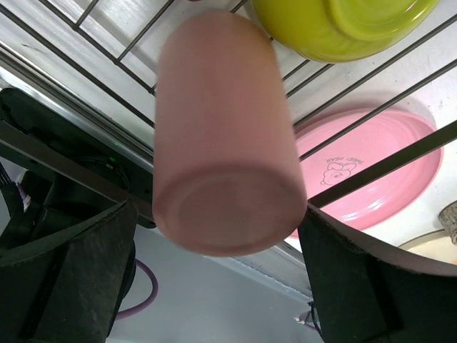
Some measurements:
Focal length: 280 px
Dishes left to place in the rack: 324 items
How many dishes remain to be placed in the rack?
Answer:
There are 324 items left to place in the rack.
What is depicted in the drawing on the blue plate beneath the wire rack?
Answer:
The plate is pink rather than blue, and its drawing resembles a bear.
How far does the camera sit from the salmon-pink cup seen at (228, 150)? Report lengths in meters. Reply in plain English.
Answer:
That's 0.101 m.
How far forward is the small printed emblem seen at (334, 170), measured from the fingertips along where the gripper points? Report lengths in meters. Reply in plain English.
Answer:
Around 0.122 m forward.
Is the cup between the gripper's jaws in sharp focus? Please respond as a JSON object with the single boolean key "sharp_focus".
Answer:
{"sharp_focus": false}
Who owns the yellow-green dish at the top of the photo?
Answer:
The photo cannot show that.
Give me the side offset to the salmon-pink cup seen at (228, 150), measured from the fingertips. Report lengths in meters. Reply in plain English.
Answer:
Estimate: 0.007 m to the right.
